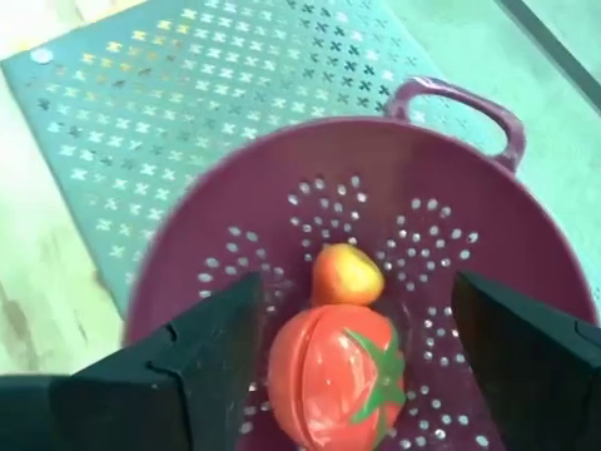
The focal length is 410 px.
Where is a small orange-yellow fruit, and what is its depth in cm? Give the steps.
Location: (346, 272)
Edge pixels: (312, 273), (383, 275)
Apparent size = √((383 - 312)² + (275 - 273)²) = 71 px
Actual size ≈ 3.1 cm
Depth = focal length · actual size / apparent size = 410 · 3.1 / 71 = 17.9 cm
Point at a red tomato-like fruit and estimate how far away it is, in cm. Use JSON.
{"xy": [333, 375], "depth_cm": 14.7}
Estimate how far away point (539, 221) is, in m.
0.143
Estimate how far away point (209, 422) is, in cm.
7.0
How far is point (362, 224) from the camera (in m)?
0.182
